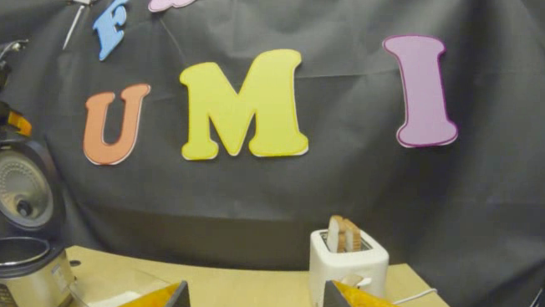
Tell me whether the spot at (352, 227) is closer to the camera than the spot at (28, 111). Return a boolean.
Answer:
true
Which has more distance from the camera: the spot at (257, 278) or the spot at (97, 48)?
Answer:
the spot at (97, 48)
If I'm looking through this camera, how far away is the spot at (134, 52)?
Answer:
about 846 mm
